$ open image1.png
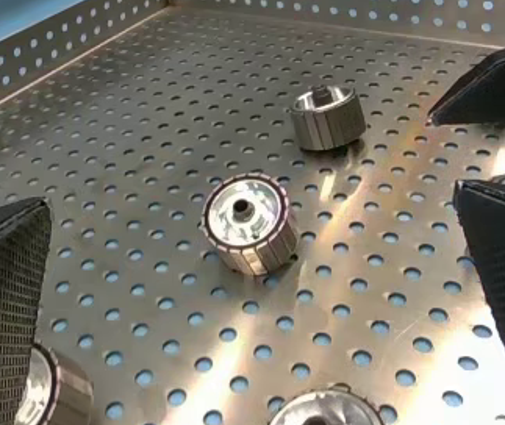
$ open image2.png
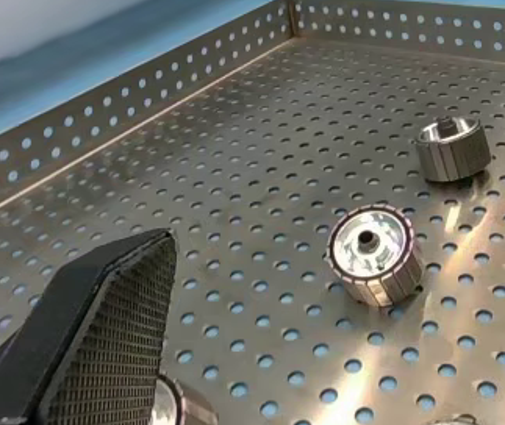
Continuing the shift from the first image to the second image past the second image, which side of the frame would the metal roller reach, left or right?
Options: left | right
right
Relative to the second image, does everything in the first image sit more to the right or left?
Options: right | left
left
